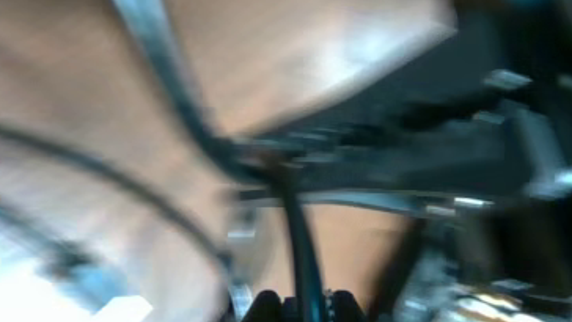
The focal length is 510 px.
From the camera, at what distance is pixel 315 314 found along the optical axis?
81mm

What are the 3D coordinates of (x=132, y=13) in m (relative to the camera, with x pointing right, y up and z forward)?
(-0.068, 0.066, 0.226)

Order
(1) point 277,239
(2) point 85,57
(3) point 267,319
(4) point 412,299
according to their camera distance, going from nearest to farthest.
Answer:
(3) point 267,319, (2) point 85,57, (1) point 277,239, (4) point 412,299

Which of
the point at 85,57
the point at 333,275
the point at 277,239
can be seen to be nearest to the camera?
the point at 85,57

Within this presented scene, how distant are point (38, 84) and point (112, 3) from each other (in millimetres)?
47

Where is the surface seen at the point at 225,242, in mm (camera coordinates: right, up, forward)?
(-33, -45, 284)

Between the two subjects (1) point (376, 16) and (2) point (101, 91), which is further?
(1) point (376, 16)

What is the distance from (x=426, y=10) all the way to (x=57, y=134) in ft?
1.173

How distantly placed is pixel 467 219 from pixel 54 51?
0.543ft

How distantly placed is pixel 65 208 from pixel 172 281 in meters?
0.070

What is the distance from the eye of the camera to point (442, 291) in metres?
0.459

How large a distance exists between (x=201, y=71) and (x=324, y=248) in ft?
0.526

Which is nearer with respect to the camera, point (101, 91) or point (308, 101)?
point (101, 91)

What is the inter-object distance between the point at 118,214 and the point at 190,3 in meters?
0.107

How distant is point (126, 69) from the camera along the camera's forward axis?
0.744 ft

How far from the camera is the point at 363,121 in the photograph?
0.456ft

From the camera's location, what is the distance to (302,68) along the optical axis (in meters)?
0.323

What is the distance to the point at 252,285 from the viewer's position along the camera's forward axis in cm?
30.3

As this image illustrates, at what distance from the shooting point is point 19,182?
0.197 meters

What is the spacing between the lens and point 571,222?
13.7 cm

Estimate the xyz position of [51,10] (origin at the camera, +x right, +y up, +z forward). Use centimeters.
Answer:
(-9.1, 5.9, 19.9)

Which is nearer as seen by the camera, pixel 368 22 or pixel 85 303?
pixel 85 303

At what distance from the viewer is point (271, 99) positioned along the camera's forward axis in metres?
0.303
